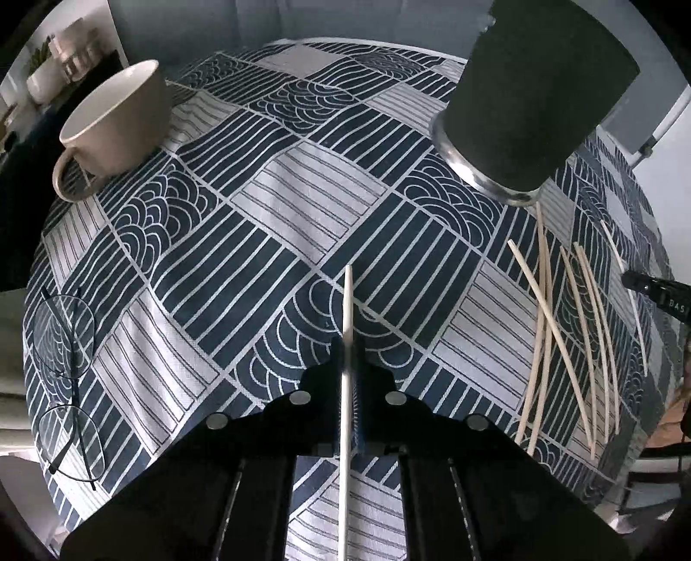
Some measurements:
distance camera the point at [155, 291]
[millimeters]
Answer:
130 millimeters
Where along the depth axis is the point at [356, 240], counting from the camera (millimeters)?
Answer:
153 millimeters
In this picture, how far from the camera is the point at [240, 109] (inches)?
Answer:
7.3 inches
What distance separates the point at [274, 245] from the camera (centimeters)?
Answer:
14.6 centimeters
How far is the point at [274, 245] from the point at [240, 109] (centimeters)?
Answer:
14.5 centimeters
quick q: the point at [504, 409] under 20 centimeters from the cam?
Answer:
yes
